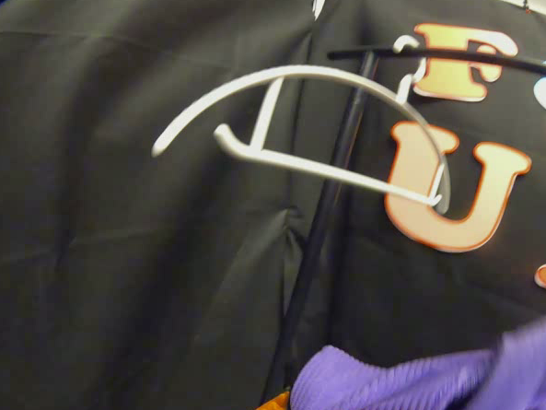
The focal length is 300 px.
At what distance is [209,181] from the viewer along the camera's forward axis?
602 mm

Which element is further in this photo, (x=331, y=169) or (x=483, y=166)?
(x=483, y=166)

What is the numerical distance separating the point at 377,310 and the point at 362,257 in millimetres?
170

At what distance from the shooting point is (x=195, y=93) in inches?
20.45

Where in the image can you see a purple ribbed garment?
[526,399]

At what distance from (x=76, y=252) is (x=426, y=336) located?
0.794m

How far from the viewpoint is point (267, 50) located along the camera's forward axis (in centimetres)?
65.5

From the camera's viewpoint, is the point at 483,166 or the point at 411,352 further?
the point at 411,352

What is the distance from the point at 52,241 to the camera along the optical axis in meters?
0.346

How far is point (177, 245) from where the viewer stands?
564 mm

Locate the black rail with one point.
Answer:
(544, 67)

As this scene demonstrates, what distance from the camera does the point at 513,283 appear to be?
18.51 inches

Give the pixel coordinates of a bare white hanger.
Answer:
[305,127]

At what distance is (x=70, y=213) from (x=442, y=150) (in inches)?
28.37

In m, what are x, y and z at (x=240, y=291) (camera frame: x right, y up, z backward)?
(-0.087, -0.250, -0.725)

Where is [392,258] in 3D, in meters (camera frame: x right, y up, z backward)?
(0.302, -0.146, -0.686)

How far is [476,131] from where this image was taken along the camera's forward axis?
547mm

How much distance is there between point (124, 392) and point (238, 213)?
55.0 centimetres

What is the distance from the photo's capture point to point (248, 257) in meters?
0.737

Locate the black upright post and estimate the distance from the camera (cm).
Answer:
[314, 261], 32.4 cm

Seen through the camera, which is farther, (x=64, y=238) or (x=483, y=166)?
(x=483, y=166)
